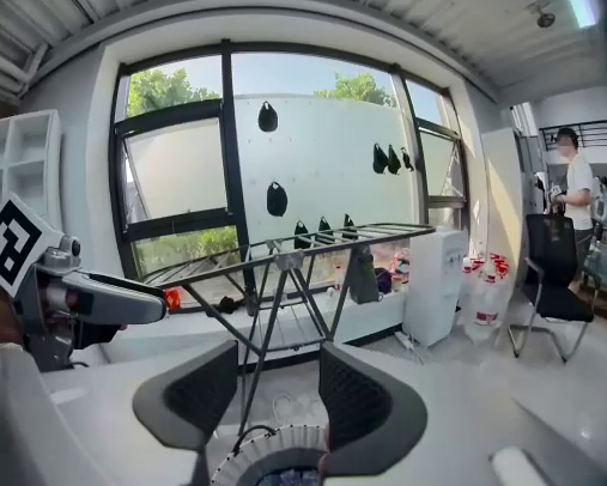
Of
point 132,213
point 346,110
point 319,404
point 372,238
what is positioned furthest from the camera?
point 346,110

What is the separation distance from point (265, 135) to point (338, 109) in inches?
26.18

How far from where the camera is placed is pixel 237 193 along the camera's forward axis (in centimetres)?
111.1

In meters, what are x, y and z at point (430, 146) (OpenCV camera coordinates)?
(1.357, -1.021, 1.636)

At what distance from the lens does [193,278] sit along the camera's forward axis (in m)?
0.45

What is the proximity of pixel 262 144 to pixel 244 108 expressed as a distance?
12.72 inches

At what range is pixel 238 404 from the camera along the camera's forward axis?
0.77 metres

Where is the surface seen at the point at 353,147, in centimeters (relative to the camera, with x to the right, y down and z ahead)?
(42.3, -77.9, 140.3)

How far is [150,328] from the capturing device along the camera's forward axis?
0.88 m

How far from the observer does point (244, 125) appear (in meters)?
1.15

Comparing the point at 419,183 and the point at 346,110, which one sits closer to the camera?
the point at 346,110

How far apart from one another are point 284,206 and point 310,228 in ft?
0.85

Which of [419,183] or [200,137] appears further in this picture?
[419,183]

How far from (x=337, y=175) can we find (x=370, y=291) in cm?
90.4

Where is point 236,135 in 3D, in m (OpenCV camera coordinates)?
(-0.426, -0.721, 1.061)

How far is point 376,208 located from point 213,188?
1.32 metres

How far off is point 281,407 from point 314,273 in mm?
956

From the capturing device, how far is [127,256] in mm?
944

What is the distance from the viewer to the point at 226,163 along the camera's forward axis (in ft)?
3.52

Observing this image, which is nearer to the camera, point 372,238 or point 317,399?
point 372,238

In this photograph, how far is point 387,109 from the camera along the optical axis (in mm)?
1460

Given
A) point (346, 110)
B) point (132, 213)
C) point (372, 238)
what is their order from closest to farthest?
point (372, 238) < point (132, 213) < point (346, 110)

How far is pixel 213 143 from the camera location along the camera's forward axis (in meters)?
1.14
